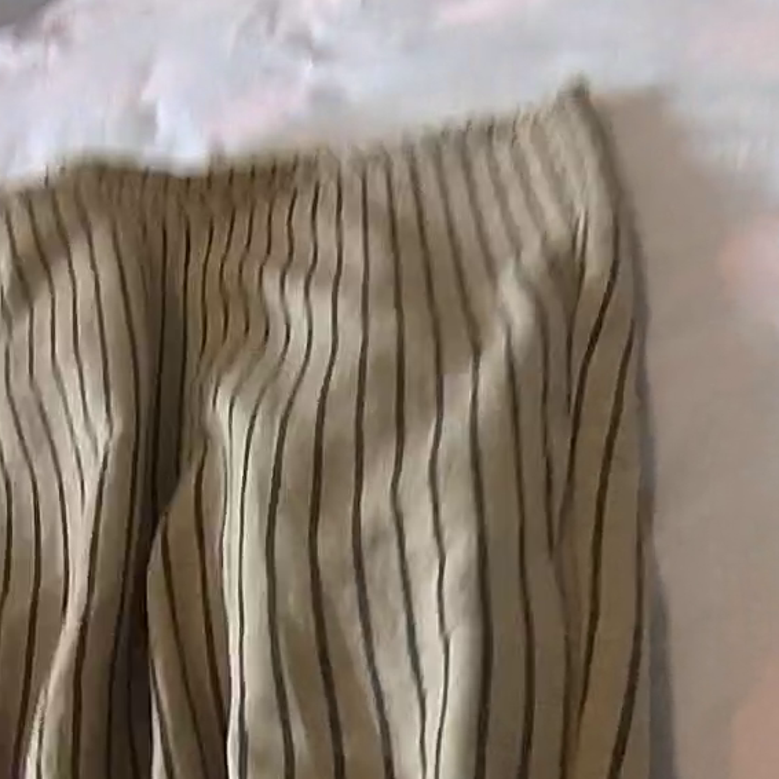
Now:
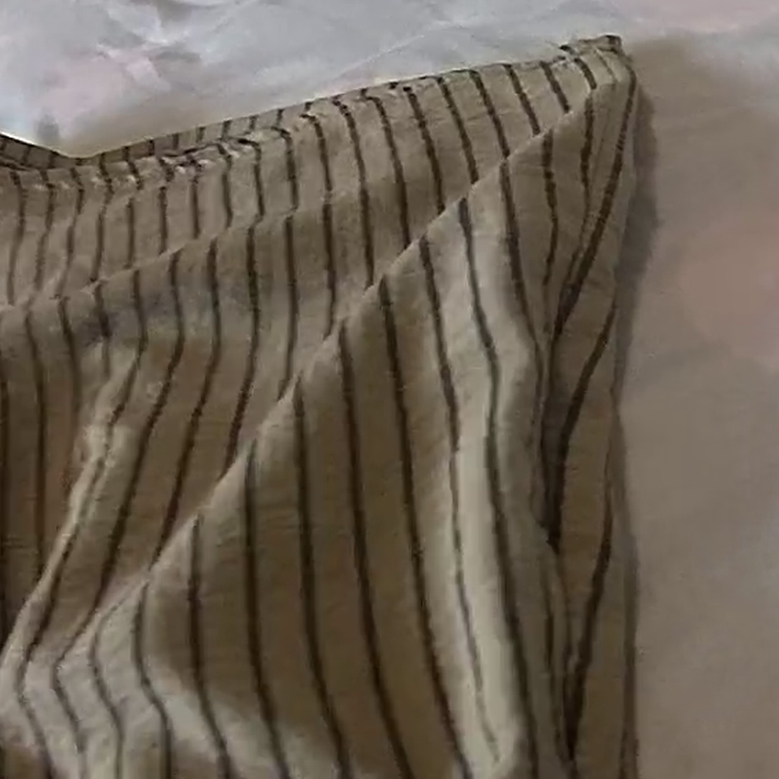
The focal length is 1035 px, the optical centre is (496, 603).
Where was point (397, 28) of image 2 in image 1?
[511, 75]
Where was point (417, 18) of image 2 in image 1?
[528, 66]
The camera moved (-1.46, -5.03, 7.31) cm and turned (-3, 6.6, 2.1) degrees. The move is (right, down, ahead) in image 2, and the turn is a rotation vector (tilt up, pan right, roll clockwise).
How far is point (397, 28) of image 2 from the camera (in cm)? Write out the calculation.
Same point in image 1: (511, 75)
Lens distortion: too large to triangulate
Depth by eye ≈ 37.1 cm
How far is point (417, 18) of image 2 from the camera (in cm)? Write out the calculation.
Same point in image 1: (528, 66)
Lens distortion: too large to triangulate
Depth by eye ≈ 37.2 cm
